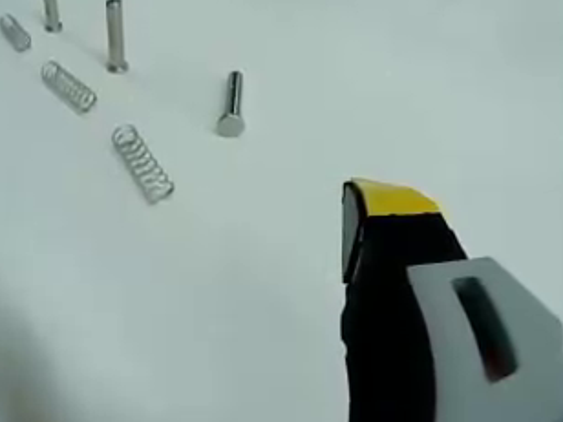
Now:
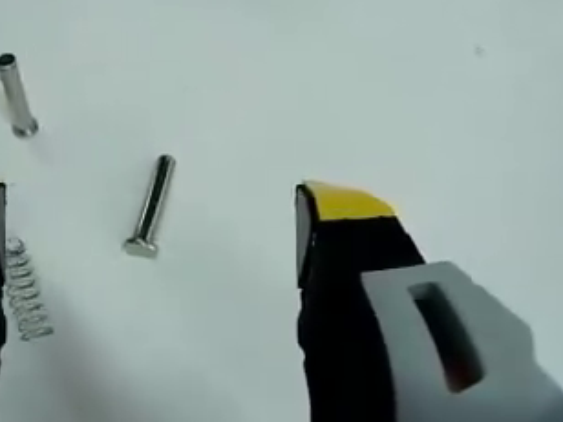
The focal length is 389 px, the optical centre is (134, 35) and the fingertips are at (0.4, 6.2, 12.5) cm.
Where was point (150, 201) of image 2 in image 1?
[231, 96]
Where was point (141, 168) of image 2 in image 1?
[217, 82]
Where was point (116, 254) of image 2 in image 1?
[210, 133]
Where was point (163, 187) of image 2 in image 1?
[237, 90]
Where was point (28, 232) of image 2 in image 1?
[137, 123]
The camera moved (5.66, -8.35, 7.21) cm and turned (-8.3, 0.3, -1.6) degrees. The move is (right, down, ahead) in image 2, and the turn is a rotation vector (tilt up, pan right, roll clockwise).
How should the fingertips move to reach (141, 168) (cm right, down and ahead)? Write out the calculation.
Same point in image 1: (217, 82)
Lens distortion: small
Without the rotation = (217, 82) rotated by (8.3, -0.3, 1.6) degrees = (214, 28)
Parallax in y = 28 - 168 = -140 px
Pixels from centre = 28 - 35 = -7 px
Depth = (focal length * move down - pixels from centre * move ahead) / parallax = (389 * (-8.35) - (-7) * 7.21) / (-140) = (-3248.15 - (-50.47)) / (-140) = -3197.68 / (-140) = 22.8 cm
Right of the camera: about 0.4 cm
Down from the camera: about 8.2 cm
Offset = (right, down, depth) - fingertips = (0.4, 8.2, 22.8) - (0.4, 6.2, 12.5) = (0.0, 2.0, 10.3) cm
Is that point where the fingertips would close? no
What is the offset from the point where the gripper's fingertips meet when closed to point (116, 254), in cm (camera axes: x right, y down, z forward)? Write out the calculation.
Same point in image 1: (210, 133)
Lens distortion: too large to triangulate
Depth by eye: about 17.4 cm
Right of the camera: about -0.9 cm
Down from the camera: about 11.1 cm
Offset = (right, down, depth) - fingertips = (-0.9, 11.1, 17.4) - (0.4, 6.2, 12.5) = (-1.3, 4.9, 4.9) cm
Is that point where the fingertips would close? no
